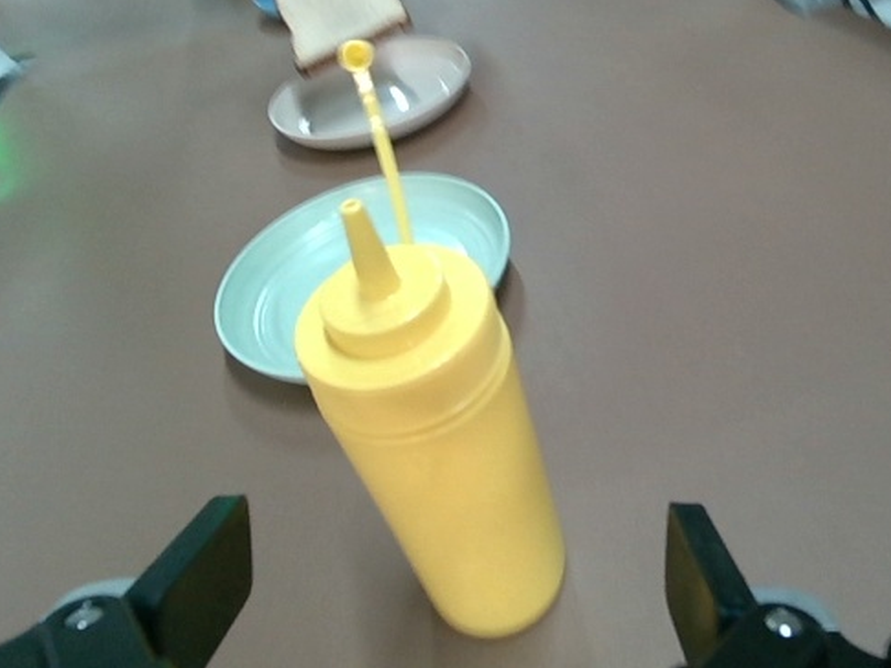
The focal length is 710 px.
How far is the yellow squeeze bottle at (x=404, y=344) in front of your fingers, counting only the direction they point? 1.2 inches
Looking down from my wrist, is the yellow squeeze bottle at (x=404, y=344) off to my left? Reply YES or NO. YES
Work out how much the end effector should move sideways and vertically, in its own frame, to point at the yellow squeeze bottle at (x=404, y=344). left 0.7 inches and up 1.3 inches
